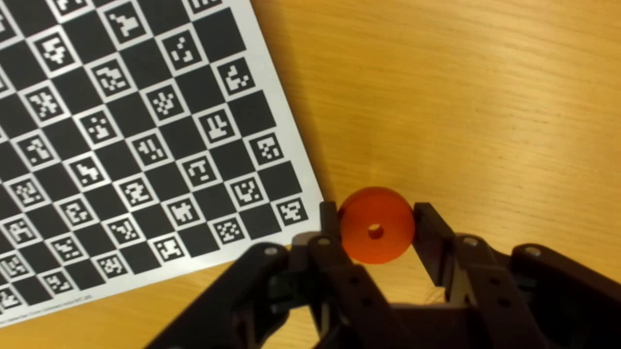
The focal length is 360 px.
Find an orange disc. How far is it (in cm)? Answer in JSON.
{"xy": [376, 216], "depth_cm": 16.1}
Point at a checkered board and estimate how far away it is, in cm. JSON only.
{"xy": [156, 171], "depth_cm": 19.8}
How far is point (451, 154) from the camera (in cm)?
20.0
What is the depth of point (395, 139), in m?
0.199
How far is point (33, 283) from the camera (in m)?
0.230
